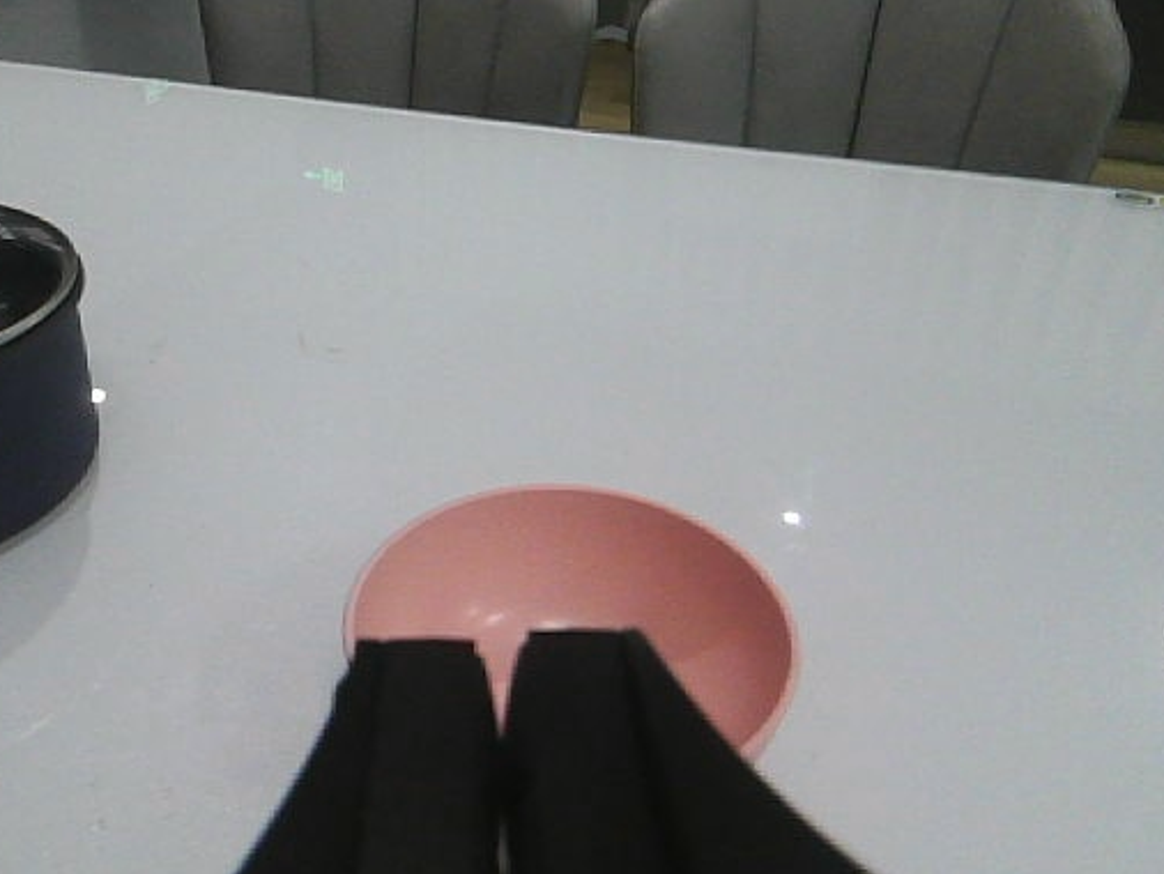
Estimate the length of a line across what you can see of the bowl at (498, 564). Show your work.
Physical size: about 13.3 cm
Opposite edges: (362, 571), (797, 644)
Apparent size = sqrt((797 - 362)^2 + (644 - 571)^2) = 441 px
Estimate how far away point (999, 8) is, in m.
1.125
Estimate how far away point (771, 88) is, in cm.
122.4
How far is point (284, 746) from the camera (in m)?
0.369
